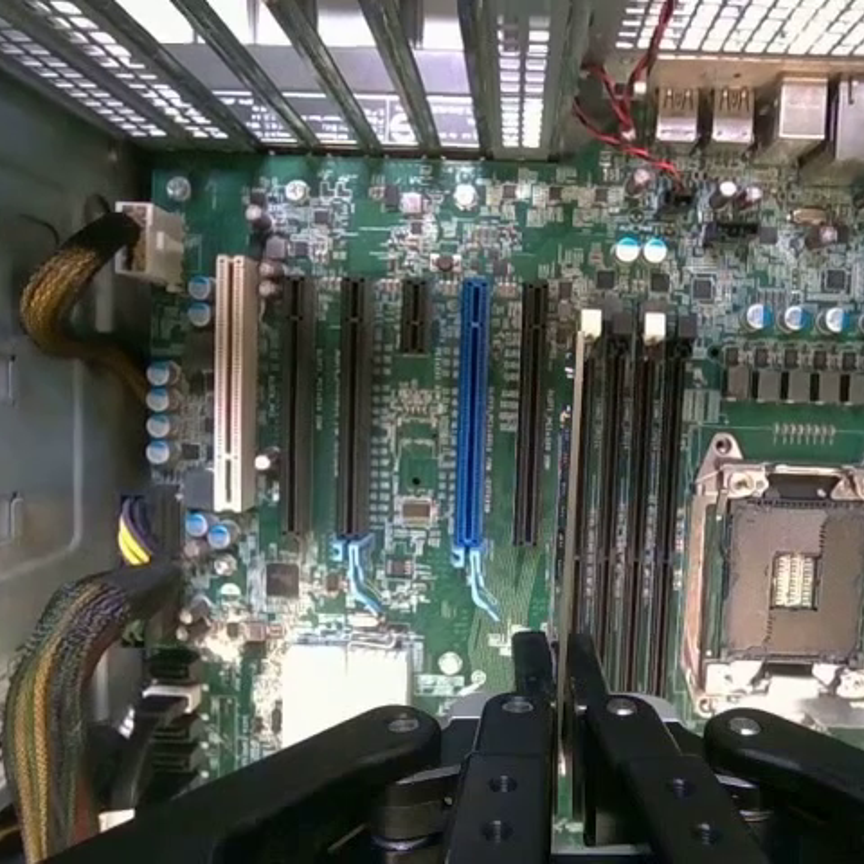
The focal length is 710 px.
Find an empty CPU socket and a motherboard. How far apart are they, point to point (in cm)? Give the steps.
Empty CPU socket: at (792, 584), depth: about 24.8 cm
Motherboard: at (413, 450), depth: about 25.0 cm
Offset in the image plane: about 14.2 cm
Depth offset = 25.0 - 24.8 = 0.2 cm
Straight-line distance = sqrt(offset in the image plane^2 + depth offset^2) = sqrt(14.2^2 + 0.2^2) = 14.2 cm
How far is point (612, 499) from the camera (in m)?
0.246
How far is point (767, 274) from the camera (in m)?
0.242
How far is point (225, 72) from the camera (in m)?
0.182
